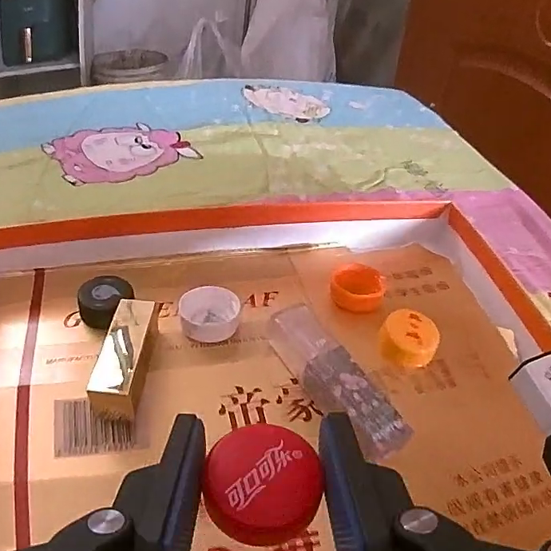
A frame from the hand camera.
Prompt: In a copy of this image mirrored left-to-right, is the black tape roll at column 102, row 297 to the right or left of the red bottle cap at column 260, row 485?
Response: Right

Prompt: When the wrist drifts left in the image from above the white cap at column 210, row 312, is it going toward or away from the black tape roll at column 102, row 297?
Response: Toward

